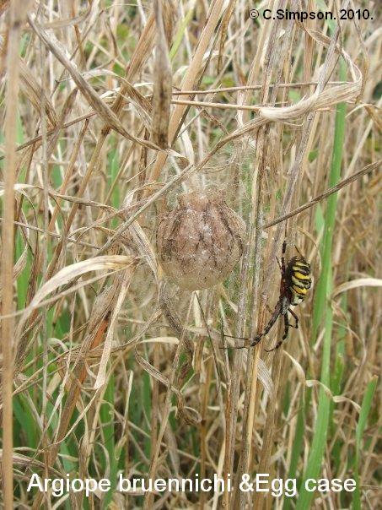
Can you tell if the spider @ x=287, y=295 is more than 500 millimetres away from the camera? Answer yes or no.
No.

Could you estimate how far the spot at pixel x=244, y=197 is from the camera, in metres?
0.233

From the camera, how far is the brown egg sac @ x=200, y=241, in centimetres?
20.4

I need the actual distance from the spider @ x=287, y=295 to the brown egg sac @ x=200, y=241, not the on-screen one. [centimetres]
5.2

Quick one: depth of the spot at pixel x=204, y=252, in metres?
0.203

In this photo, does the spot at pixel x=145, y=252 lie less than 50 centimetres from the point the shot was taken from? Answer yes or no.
Yes.

